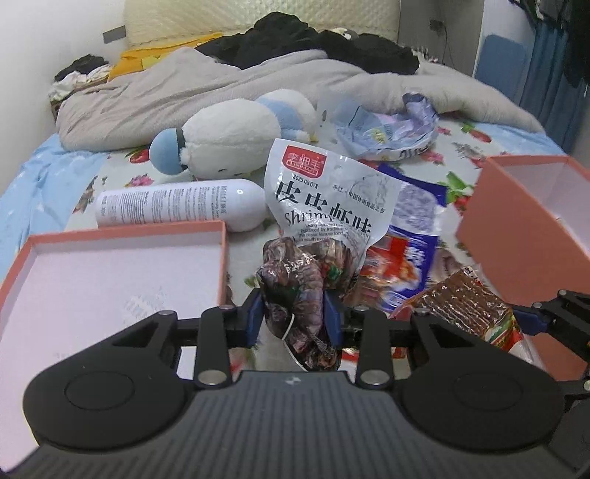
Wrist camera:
what is distance of the surface at <124, 128> to the camera
Answer:
44.7 cm
what is distance of the surface at <208, 346> to the camera
Answer:
7.4 cm
what is distance of the surface at <382, 124> to the camera
Answer:
48.2 cm
what is distance of the surface at <305, 427> to the camera
Answer:
4.4 cm
what is distance of the surface at <168, 403> to the camera
Answer:
4.6 cm
what is distance of the surface at <316, 141> to the camera
Answer:
39.8 cm
distance camera the surface at <507, 174>
Answer:
21.5 cm
